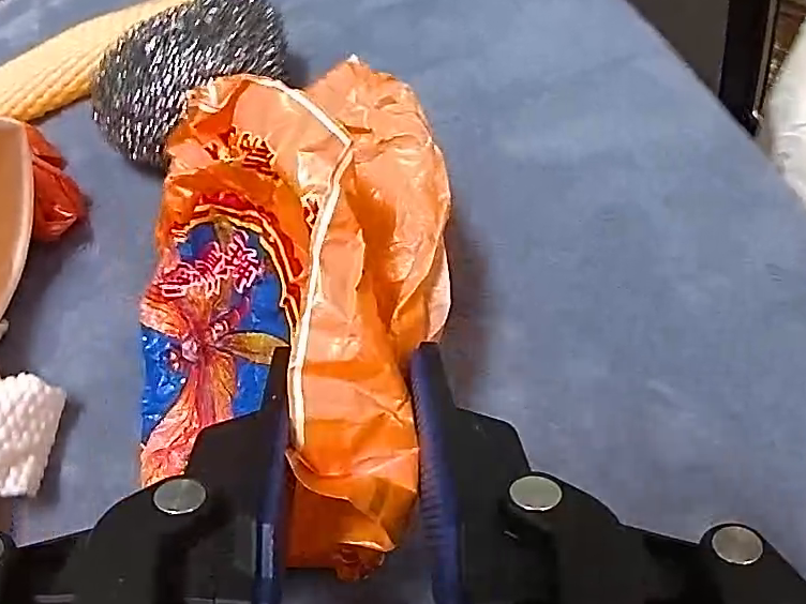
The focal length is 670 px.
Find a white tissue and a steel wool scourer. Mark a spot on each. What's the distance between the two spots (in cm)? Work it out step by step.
White tissue: at (4, 433), depth ≈ 14.9 cm
Steel wool scourer: at (181, 64), depth ≈ 22.8 cm
Difference across the image ≈ 11.4 cm
Depth difference = 22.8 - 14.9 = 7.9 cm
Distance = sqrt(difference across the image^2 + depth difference^2) = sqrt(11.4^2 + 7.9^2) = 13.9 cm
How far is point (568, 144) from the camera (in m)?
0.207
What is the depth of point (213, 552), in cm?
6.9
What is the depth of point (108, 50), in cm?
24.8
